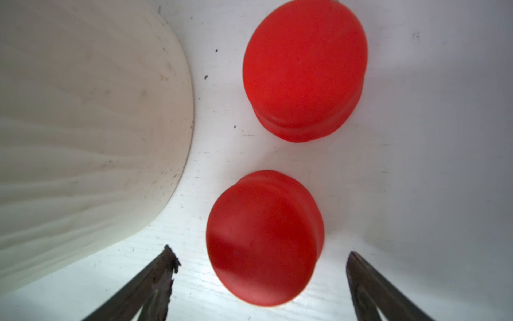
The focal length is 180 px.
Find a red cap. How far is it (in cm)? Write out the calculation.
Location: (305, 58)
Endpoints: (243, 71), (365, 71)
Size in the image = 365 - 243 = 122 px
Actual size ≈ 6.2 cm
Depth = focal length * actual size / size in the image = 180 * 6.2 / 122 = 9.1 cm
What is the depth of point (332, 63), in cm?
8.8
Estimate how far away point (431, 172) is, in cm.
9.9
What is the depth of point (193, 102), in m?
0.14
